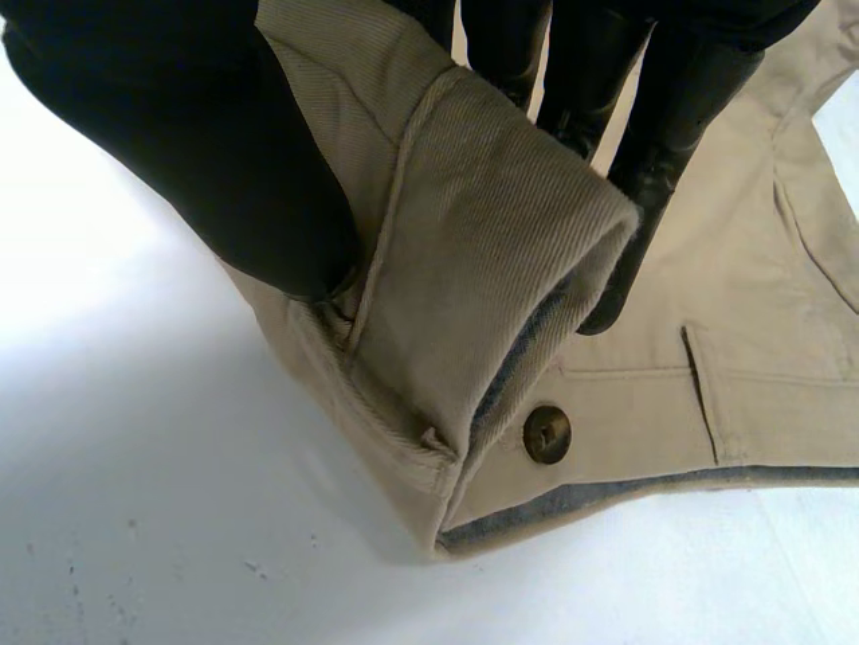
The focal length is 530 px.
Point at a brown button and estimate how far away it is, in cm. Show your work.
Location: (546, 437)
Edges: (547, 406), (547, 464)
Size in the image = 464 - 406 = 58 px
True size: about 1.9 cm
Distance from the camera = focal length * true size / size in the image = 530 * 1.9 / 58 = 17.4 cm
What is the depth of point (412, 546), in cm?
16.2
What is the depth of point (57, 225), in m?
0.16
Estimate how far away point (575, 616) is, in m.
0.17
